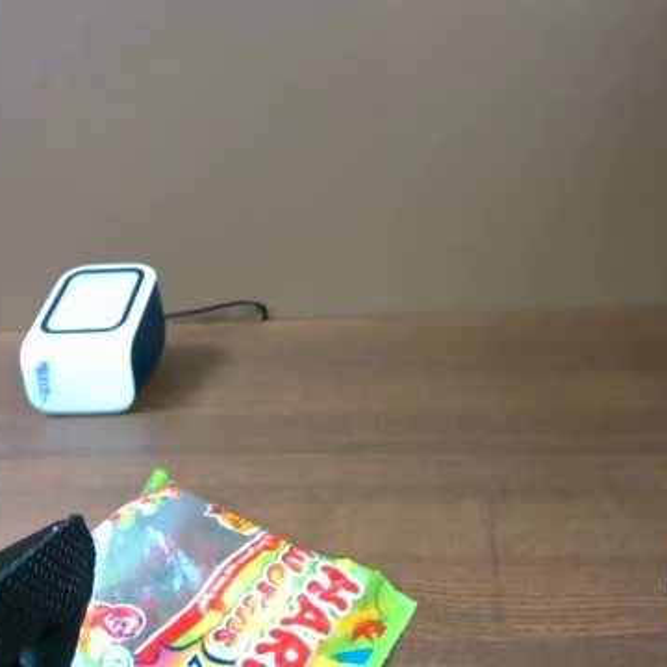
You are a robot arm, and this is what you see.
If grasping right here misses the scanner, should the retry be further to the left or right in the camera view?
Answer:
left
From the camera's view, to which side is the scanner displaced from the gripper, right or left?
Answer:
left
